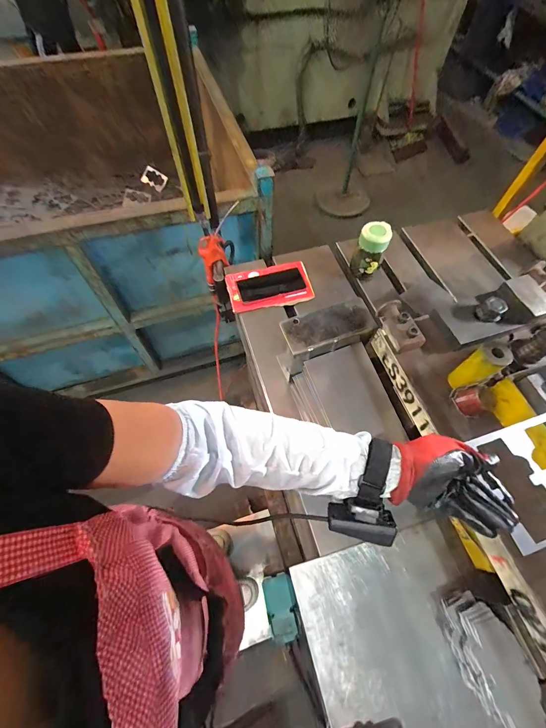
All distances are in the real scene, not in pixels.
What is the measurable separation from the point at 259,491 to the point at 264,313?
95.1 centimetres

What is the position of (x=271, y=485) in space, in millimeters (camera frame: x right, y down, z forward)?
(-1, 134, 344)

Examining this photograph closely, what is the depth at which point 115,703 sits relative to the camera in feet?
0.590

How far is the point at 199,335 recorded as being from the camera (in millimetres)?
1415

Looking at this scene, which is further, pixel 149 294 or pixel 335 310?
pixel 149 294

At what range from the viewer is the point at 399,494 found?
329mm

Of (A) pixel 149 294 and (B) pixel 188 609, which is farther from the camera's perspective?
(A) pixel 149 294

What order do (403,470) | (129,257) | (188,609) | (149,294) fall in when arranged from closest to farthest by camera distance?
(403,470)
(188,609)
(129,257)
(149,294)

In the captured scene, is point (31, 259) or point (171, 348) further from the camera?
point (171, 348)

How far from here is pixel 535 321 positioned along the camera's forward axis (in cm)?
53.0

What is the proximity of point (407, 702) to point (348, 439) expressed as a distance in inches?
15.90

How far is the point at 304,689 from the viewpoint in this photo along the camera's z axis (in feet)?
3.544

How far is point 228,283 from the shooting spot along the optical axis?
77.3 centimetres

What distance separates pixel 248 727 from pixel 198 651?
3.453 ft

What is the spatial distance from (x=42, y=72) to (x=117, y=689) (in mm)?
1828

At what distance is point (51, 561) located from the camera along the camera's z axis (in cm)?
19.0

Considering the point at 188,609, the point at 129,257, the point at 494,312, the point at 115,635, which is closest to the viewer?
the point at 115,635

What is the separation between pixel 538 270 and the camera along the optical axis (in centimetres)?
59.1

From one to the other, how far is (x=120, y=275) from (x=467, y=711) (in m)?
1.290

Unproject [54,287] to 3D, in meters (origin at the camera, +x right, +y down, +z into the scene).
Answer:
(-0.710, -0.247, 1.016)

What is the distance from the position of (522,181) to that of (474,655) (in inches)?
46.98

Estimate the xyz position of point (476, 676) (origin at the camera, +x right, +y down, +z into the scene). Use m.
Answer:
(0.261, 0.402, 0.401)

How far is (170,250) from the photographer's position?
1035mm
